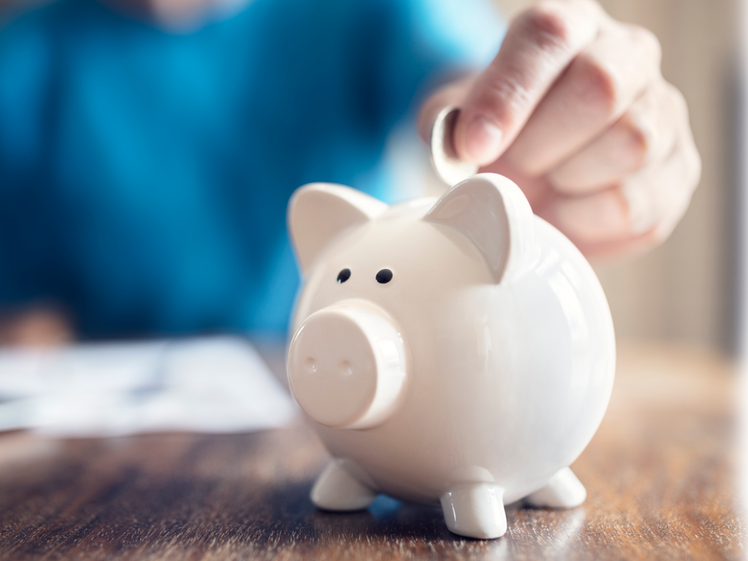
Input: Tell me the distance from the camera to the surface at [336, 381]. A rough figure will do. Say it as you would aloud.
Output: Two hundred forty-three millimetres.
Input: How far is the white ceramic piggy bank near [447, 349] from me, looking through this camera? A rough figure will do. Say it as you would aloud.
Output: Two hundred forty-three millimetres.
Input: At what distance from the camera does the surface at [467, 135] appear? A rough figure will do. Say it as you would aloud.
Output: Two hundred eighty-four millimetres.
